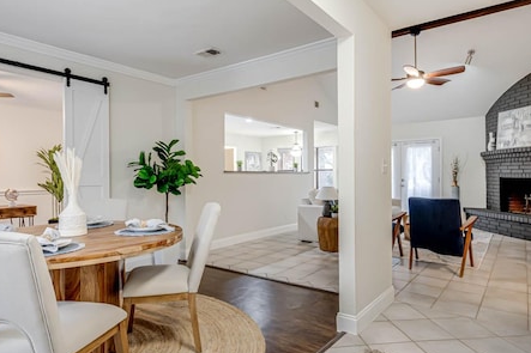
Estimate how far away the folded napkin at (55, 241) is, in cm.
180.7
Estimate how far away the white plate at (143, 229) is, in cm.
231.8
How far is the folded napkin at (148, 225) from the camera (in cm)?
237.9
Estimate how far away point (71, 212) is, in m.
2.24
